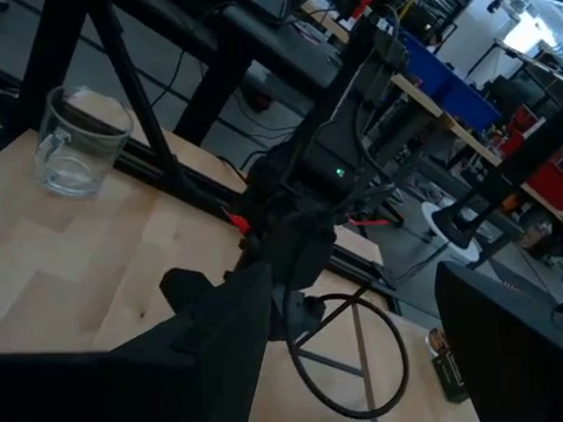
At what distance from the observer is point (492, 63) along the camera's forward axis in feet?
16.796

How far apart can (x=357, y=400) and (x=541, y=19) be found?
19.969 ft

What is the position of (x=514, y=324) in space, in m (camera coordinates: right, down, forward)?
(0.043, 0.021, 0.066)

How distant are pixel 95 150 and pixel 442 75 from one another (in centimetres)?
245.0

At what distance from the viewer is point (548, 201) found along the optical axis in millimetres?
2606

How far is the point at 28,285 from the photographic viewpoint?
441 mm

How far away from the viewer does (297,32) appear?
1.184m

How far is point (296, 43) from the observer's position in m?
1.068

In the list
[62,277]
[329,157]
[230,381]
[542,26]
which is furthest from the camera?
[542,26]

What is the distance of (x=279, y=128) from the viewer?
3178 millimetres

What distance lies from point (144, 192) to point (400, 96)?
2.521 meters

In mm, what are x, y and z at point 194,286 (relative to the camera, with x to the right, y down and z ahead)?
(-83, 73, 378)

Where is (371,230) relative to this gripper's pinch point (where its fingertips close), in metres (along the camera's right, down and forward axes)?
(0.675, 0.131, 2.794)

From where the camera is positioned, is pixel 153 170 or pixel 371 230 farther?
pixel 371 230

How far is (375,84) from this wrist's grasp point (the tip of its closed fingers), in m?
0.371

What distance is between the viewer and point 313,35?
4.251 ft

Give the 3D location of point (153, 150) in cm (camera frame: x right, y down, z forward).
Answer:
(-20.4, -9.7, 63.2)

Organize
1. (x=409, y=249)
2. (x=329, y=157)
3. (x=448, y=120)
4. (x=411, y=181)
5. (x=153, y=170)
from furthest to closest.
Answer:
(x=409, y=249) → (x=411, y=181) → (x=448, y=120) → (x=153, y=170) → (x=329, y=157)

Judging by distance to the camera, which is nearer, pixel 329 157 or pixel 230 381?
pixel 230 381

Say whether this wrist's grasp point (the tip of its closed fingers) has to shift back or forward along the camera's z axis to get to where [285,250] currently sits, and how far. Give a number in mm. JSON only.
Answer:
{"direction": "forward", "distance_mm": 218}

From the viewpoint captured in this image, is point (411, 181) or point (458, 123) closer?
point (458, 123)

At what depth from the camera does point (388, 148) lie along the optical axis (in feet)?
8.553

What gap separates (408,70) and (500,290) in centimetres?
261.3

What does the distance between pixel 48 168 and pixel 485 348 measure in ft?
1.792

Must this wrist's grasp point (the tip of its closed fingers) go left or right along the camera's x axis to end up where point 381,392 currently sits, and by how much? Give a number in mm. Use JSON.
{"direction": "right", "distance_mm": 90}

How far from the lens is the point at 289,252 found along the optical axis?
326mm

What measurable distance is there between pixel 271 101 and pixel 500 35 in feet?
12.596
